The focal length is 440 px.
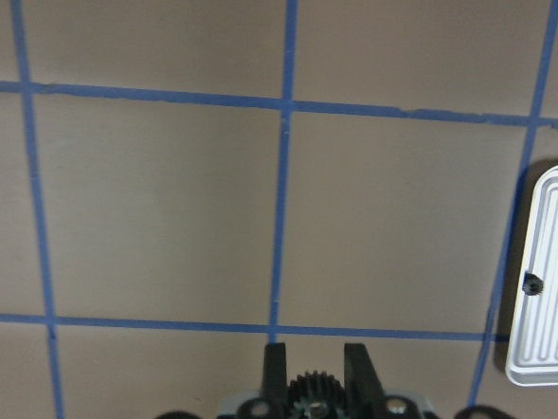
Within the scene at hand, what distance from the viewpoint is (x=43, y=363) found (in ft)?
1.605

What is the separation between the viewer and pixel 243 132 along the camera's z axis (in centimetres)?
42.1

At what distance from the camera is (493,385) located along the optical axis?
511 mm

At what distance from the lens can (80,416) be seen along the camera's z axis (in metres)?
0.511

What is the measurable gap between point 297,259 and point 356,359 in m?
0.316

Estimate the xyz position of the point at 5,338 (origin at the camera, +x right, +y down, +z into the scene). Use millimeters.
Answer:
(-299, 141, 479)

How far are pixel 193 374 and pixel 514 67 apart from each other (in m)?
0.458

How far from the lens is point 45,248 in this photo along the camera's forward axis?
0.450 metres

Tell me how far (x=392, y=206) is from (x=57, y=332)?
1.254ft

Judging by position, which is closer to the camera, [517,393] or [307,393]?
[307,393]

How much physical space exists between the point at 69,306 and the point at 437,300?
39.5 centimetres

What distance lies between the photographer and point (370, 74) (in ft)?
1.338

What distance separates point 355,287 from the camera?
47.0 centimetres

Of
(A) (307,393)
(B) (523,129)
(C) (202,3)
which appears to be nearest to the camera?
(A) (307,393)

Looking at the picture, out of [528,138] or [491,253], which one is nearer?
[528,138]

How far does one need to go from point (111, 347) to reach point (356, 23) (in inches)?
16.43

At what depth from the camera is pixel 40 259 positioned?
0.454 metres

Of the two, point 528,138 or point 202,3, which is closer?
point 202,3

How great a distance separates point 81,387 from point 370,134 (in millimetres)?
422

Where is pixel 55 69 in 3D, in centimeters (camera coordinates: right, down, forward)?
(-20.3, -12.7, 40.1)

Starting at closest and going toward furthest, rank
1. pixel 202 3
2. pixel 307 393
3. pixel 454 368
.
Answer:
pixel 307 393, pixel 202 3, pixel 454 368

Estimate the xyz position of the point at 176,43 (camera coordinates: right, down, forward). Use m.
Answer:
(-0.092, -0.149, 0.397)

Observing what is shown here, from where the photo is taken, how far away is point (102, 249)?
45.2cm
